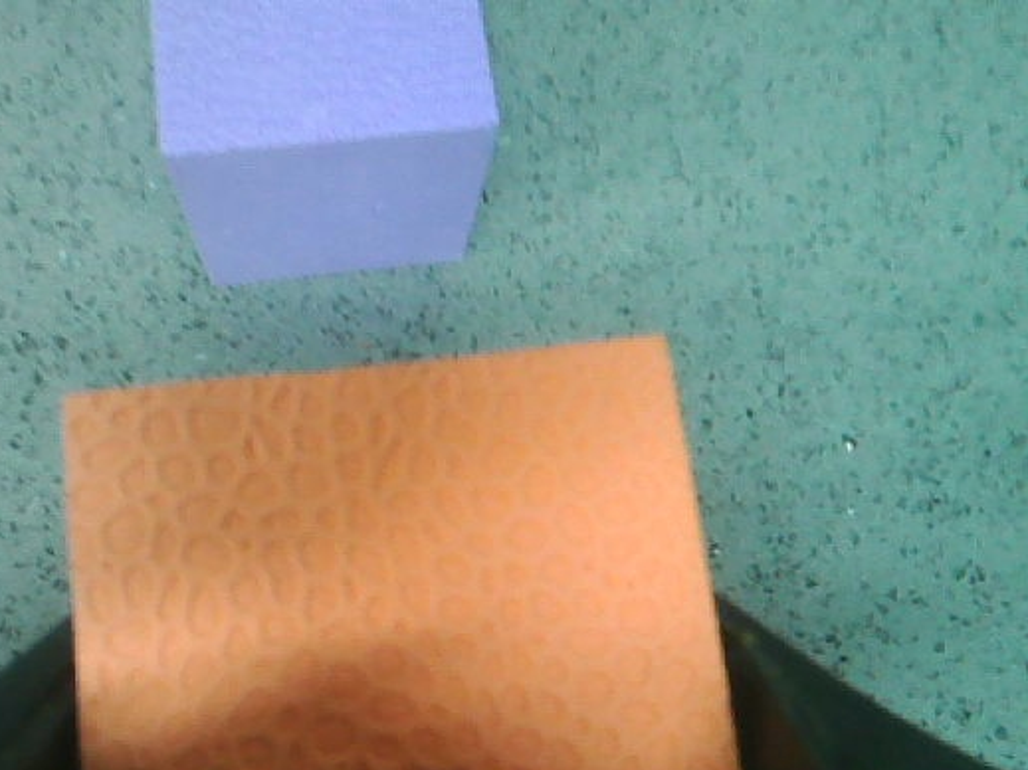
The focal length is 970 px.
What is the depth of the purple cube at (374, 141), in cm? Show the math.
Real size: about 5.9 cm
Edges: (161, 141), (494, 141)
Size in pixels = 494 - 161 = 333 px
Distance = focal length * real size / size in pixels = 970 * 5.9 / 333 = 17.2 cm
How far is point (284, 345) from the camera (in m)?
0.23
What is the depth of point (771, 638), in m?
0.10
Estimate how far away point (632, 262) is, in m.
0.23
